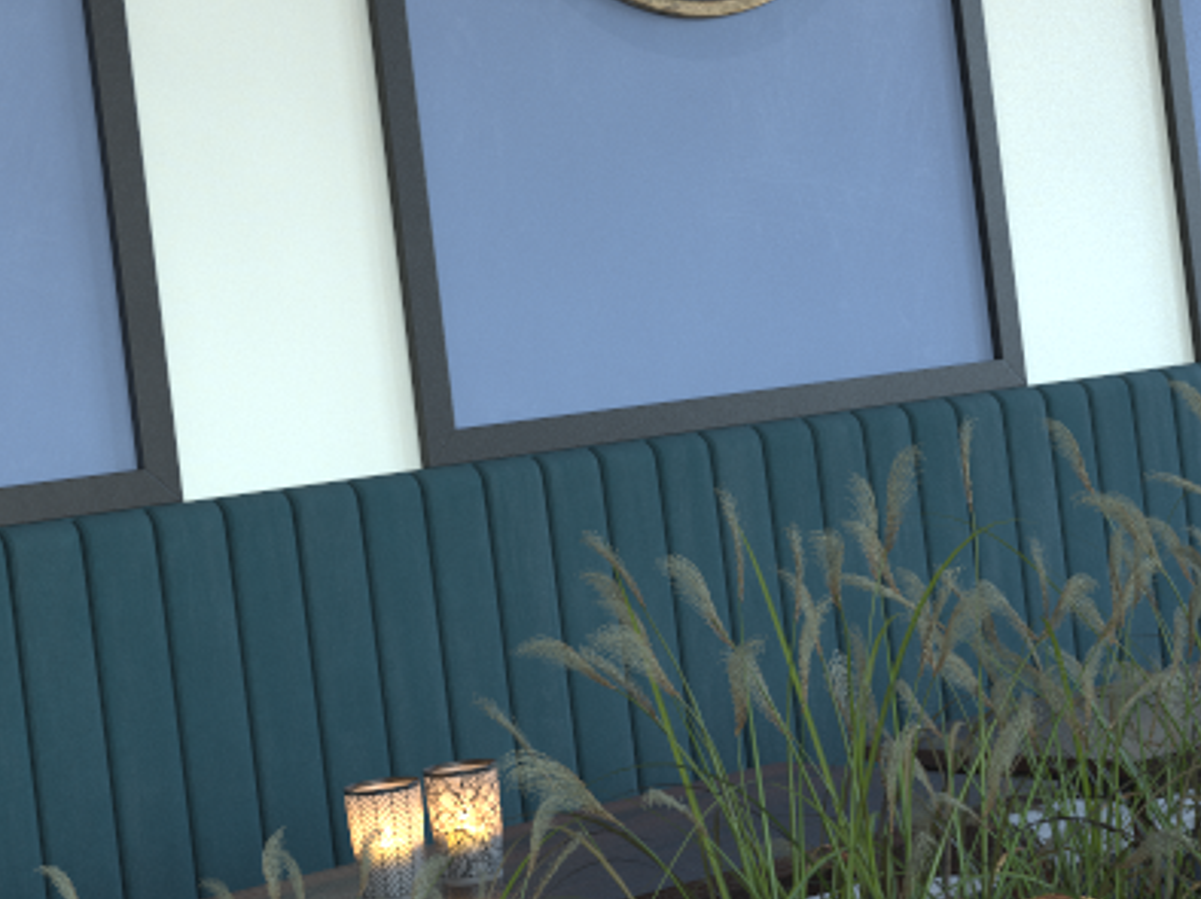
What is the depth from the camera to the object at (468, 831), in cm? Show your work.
Edges: (459, 761), (471, 887)
True span parallel to the image plane ≈ 13.1 cm
Span in pixels = √((471 - 459)² + (887 - 761)²) = 127 px
Focal length ≈ 2700 px
Depth = focal length · true span / span in pixels = 2700 · 13.1 / 127 = 278.5 cm
